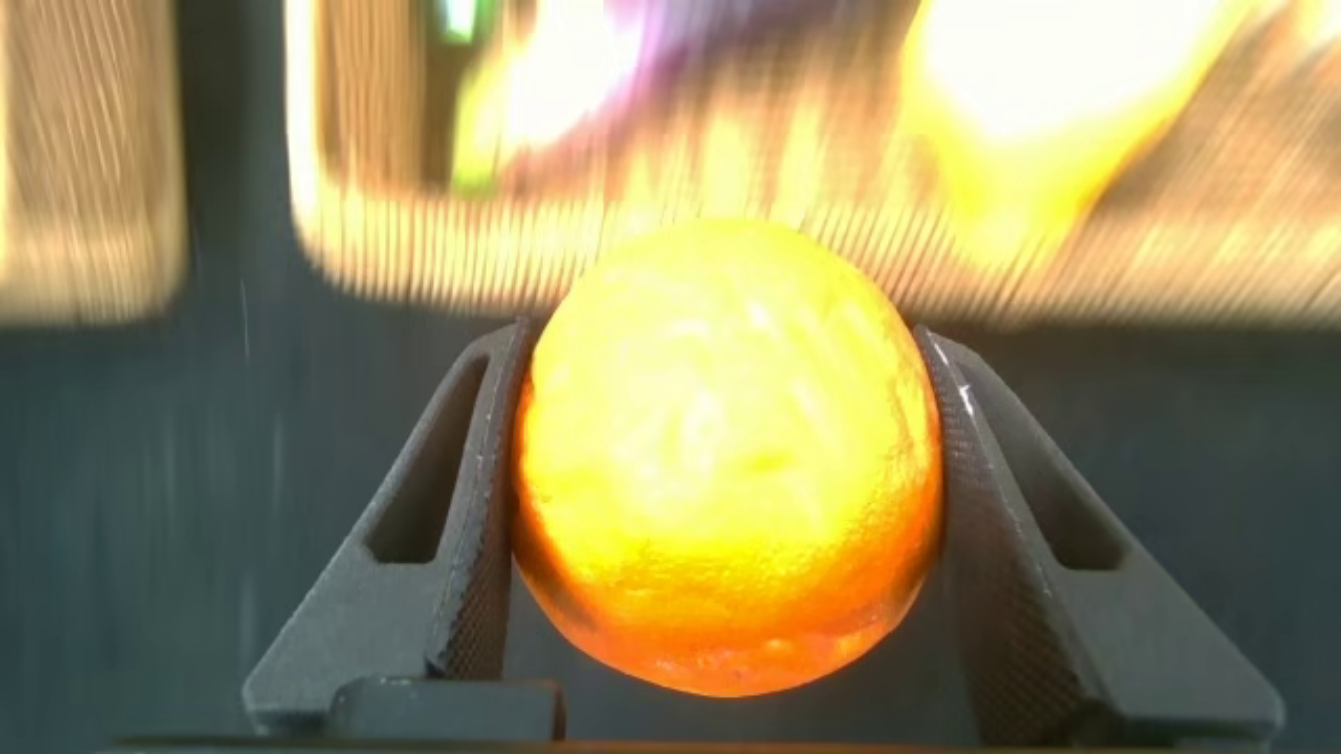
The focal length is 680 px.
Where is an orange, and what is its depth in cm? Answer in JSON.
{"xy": [728, 442], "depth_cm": 9.0}
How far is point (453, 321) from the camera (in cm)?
24.8
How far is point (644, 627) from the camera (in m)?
0.095
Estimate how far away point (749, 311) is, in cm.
9.8
